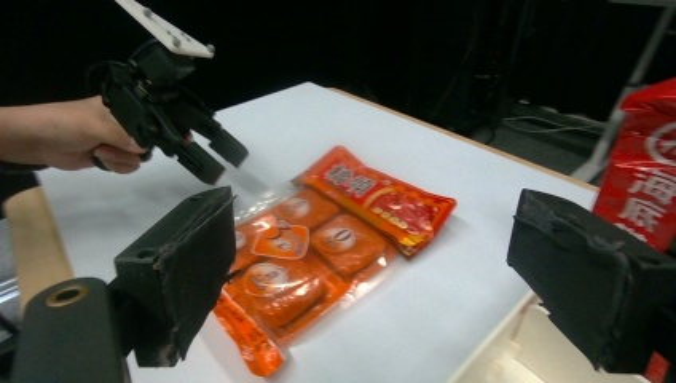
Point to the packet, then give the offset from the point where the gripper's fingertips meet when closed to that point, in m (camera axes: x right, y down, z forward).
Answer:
[327,240], offset (-0.018, 0.038, 0.220)

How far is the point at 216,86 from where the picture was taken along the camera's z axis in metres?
1.251

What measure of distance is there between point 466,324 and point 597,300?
237 millimetres

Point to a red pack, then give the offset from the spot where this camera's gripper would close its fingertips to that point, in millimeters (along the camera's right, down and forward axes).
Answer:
(641,174), offset (164, -18, 82)

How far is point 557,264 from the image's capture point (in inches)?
3.06

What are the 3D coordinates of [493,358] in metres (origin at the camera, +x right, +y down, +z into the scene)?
(0.106, 0.112, 0.233)

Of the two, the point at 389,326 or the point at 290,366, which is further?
the point at 389,326

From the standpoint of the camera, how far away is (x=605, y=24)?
1.683 metres

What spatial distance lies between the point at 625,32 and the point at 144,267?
2261 mm

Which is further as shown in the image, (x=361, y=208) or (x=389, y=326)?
(x=361, y=208)

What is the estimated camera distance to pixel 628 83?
132.7cm

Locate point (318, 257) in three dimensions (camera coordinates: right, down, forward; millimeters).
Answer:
(-17, 60, 316)

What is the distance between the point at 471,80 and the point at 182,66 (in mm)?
1548

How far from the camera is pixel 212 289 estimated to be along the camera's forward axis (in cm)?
8.3

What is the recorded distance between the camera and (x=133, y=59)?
0.299m

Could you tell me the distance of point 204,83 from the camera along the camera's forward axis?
3.980 feet

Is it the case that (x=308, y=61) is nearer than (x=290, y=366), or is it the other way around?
(x=290, y=366)

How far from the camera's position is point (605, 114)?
73.09 inches

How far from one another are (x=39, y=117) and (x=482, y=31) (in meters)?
1.535
